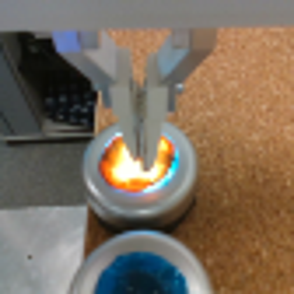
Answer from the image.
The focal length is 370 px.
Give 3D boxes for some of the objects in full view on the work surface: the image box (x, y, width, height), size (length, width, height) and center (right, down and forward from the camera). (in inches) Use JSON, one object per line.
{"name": "silver round container", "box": [84, 122, 112, 106], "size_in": [2.5, 2.3, 1.6], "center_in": [-0.1, 0.9, 8.6]}

